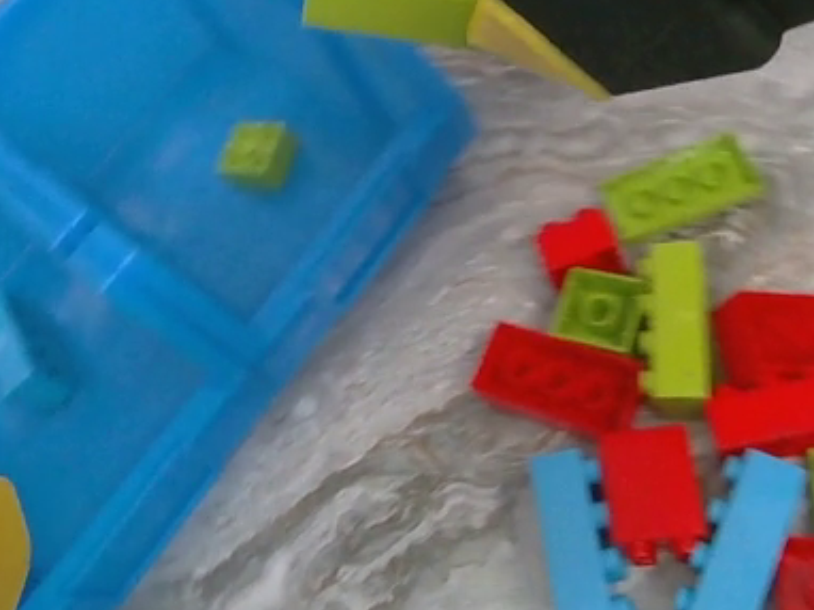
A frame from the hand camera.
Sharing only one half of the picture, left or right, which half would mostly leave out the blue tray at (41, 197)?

Right.

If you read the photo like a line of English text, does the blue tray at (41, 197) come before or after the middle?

Before.

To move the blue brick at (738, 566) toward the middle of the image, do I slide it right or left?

Left.

